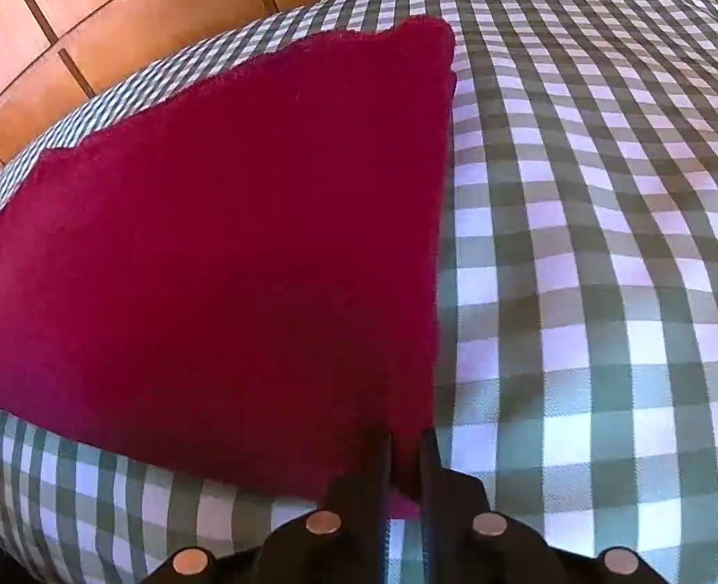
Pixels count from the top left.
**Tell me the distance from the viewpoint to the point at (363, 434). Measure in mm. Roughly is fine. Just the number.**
130

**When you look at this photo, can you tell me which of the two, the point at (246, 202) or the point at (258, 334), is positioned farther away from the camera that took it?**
point at (246, 202)

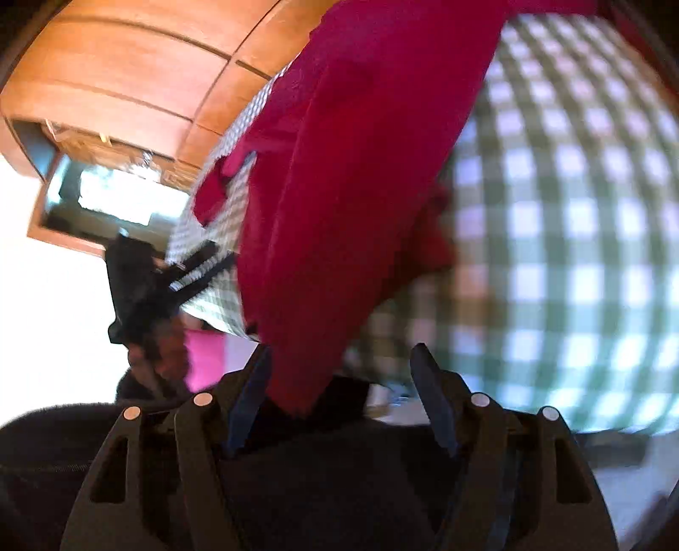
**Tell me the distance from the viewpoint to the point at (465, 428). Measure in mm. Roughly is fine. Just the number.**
82

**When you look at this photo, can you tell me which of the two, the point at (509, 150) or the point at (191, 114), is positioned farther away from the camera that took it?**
point at (191, 114)

